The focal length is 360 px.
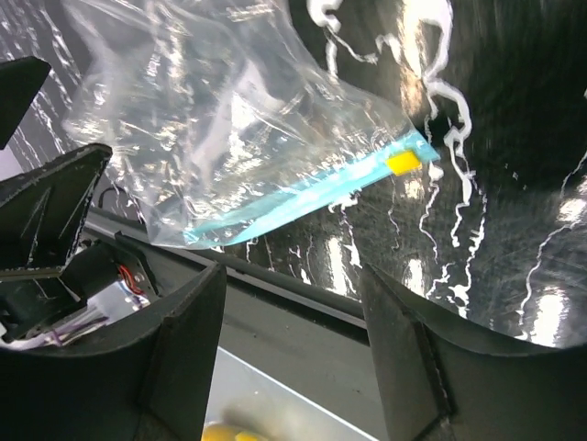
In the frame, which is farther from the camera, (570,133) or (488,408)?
(570,133)

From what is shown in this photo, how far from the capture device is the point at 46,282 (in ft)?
1.416

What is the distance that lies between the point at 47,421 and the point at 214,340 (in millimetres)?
79

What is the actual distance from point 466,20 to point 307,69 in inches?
3.03

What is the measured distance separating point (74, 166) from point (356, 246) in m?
0.171

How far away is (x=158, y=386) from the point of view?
0.250 ft

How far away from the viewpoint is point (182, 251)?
1.274 feet

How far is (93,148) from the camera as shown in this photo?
8.02 inches

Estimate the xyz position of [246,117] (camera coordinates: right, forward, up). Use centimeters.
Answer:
(-3.2, 22.6, 6.7)

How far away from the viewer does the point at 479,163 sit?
15.4cm

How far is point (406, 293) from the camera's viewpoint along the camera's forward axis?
0.351ft

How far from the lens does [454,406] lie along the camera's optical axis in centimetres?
6.3

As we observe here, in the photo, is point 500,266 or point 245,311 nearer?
point 500,266

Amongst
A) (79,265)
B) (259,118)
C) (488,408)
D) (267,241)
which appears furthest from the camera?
(79,265)

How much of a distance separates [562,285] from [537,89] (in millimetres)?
87

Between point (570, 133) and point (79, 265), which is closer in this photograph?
point (570, 133)

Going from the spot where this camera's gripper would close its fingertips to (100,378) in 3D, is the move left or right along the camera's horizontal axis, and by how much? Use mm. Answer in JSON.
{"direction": "left", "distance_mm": 28}

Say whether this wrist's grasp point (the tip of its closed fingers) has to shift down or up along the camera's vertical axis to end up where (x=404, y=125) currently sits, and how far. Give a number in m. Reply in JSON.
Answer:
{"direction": "up", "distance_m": 0.065}

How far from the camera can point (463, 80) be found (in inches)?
5.58

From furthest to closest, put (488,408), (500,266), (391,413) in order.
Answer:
(500,266) → (391,413) → (488,408)

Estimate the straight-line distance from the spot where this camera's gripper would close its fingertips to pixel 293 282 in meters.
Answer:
0.142

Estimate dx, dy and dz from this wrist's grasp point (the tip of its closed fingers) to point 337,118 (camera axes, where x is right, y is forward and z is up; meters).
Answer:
(0.023, 0.036, 0.074)

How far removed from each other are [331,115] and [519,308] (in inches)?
5.32

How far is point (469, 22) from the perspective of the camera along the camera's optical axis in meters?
0.131

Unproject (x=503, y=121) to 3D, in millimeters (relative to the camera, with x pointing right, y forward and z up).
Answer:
(82, 140, 40)

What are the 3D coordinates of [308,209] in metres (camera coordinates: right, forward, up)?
(0.007, 0.230, 0.010)

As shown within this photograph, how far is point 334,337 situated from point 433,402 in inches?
8.75
